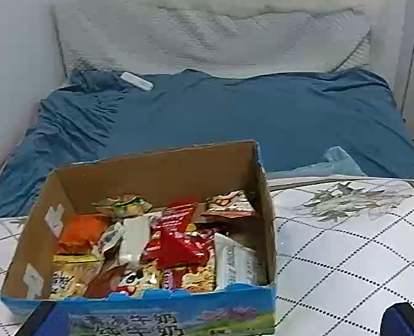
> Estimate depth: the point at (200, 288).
Roughly 45 centimeters.
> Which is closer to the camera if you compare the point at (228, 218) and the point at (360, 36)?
The point at (228, 218) is in front.
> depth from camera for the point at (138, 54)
Close to 169 centimeters.
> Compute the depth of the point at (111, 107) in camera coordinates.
Approximately 156 centimeters.
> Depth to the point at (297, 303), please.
Close to 43 centimeters.
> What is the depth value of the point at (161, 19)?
160 centimeters or so.
